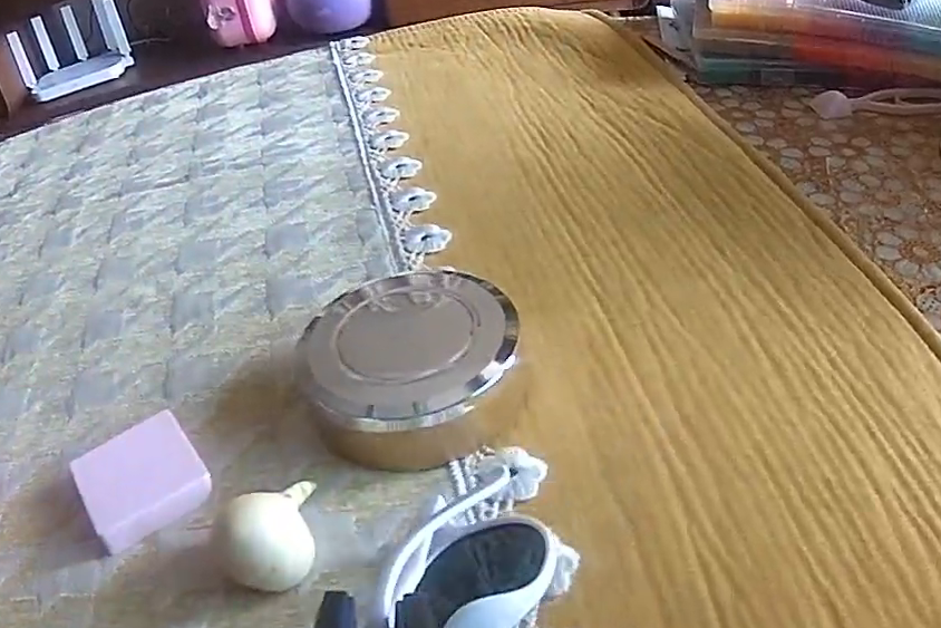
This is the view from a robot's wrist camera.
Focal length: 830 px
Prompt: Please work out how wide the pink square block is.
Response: 4.1 centimetres.

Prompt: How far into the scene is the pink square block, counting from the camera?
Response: 26.2 centimetres.

